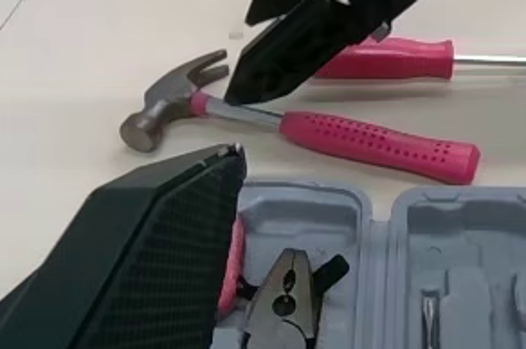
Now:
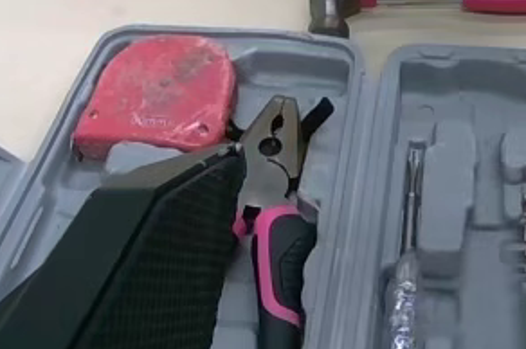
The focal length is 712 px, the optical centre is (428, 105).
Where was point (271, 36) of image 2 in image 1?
[275, 184]
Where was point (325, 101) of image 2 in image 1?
[338, 258]
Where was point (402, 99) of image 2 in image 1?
[411, 244]
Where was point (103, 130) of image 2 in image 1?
hidden
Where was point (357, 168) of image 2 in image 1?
[373, 324]
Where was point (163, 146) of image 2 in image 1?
hidden
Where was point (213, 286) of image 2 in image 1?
on the gripper
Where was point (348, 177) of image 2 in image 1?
[365, 334]
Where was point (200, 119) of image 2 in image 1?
hidden
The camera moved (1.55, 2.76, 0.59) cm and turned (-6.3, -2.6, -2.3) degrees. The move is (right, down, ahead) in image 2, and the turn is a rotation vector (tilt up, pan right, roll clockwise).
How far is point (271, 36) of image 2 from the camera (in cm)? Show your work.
Match in image 1: (275, 184)
Lens distortion: small
With the camera's turn undone = (275, 184) rotated by (6.3, 2.6, 2.3) degrees = (308, 100)
Disparity in y = 100 − 36 = 64 px
Pixels from centre = 100 − 105 = -5 px
Depth = (focal length × move down − pixels from centre × move ahead) ÷ disparity = (712 × 2.76 − (-5) × 0.59) ÷ 64 = (1965.12 − (-2.95)) ÷ 64 = 1968.07 ÷ 64 = 30.8 cm
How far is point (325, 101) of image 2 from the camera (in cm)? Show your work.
Match in image 1: (338, 258)
Lens distortion: small
With the camera's turn undone = (338, 258) rotated by (6.3, 2.6, 2.3) degrees = (368, 174)
Disparity in y = 174 − 101 = 73 px
Pixels from centre = 174 − 105 = 69 px
Depth = (focal length × move down − pixels from centre × move ahead) ÷ disparity = (712 × 2.76 − 69 × 0.59) ÷ 73 = (1965.12 − 40.71) ÷ 73 = 1924.41 ÷ 73 = 26.4 cm
